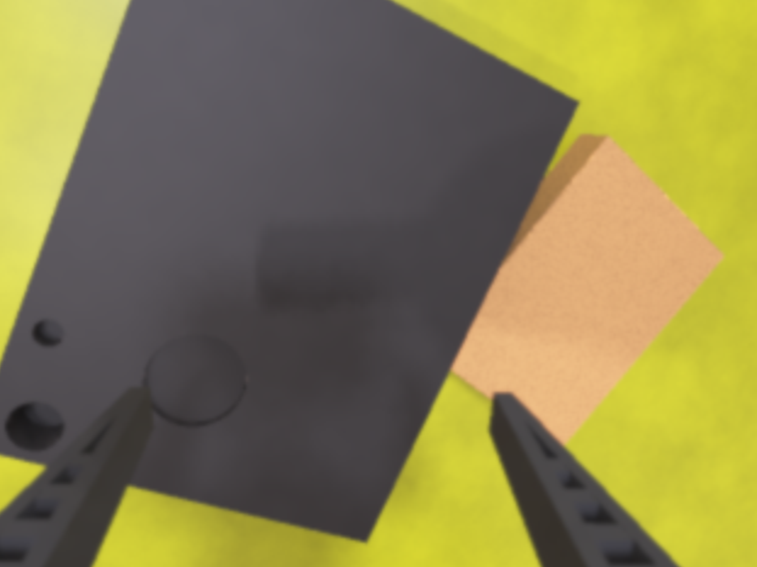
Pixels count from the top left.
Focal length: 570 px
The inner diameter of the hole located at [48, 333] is 1.1 cm.
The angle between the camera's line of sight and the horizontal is 67 degrees.
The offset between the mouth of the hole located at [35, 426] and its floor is 1.8 cm.
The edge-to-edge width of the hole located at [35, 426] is 2.0 cm.
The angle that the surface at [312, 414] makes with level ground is 0 degrees.
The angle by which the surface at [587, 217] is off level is 0 degrees.
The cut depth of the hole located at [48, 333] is 0.8 cm.
